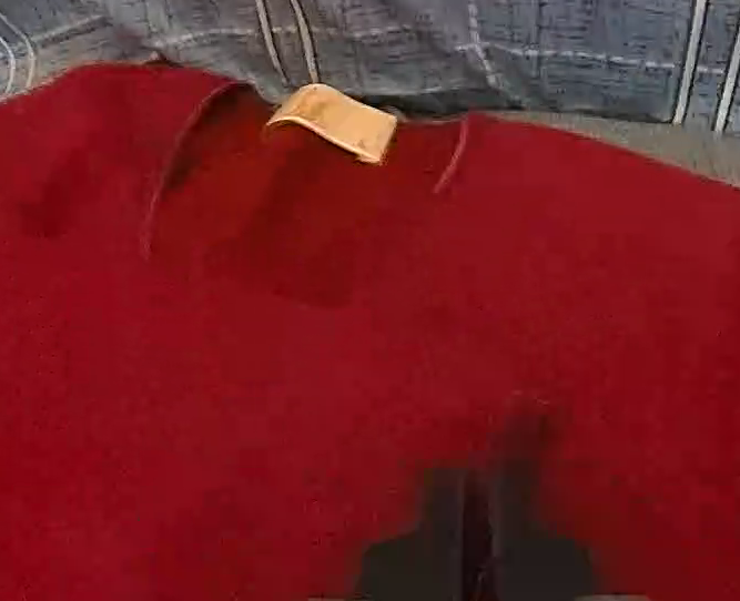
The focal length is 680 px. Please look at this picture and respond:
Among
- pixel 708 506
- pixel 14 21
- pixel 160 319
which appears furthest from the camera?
pixel 14 21

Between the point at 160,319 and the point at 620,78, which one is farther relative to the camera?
the point at 620,78

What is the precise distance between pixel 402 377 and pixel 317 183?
0.260 feet

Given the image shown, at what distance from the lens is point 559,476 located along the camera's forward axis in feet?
0.432

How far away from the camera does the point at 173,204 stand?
20.6 cm

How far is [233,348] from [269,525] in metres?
0.047

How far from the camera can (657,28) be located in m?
0.189

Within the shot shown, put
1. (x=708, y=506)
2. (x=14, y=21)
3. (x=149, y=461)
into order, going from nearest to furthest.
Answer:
(x=708, y=506) → (x=149, y=461) → (x=14, y=21)

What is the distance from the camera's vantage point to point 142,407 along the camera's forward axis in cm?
15.2

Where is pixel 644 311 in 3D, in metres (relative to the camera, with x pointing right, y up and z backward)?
(0.065, -0.002, -0.154)

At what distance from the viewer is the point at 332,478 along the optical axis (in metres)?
0.136

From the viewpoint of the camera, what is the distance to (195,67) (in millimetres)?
248

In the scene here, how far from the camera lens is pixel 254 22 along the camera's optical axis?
0.757 feet

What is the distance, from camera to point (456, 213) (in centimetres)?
18.7

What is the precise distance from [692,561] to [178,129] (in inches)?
8.03

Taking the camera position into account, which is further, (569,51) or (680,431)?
(569,51)

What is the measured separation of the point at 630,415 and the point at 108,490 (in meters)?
0.115

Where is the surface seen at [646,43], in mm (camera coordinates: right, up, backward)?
(86, 83, -195)

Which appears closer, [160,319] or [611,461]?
[611,461]

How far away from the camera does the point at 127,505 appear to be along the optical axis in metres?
0.136

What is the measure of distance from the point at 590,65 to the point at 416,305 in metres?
0.109

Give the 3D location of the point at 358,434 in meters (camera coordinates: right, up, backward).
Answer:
(-0.003, -0.028, -0.142)

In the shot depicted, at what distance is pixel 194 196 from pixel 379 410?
101mm
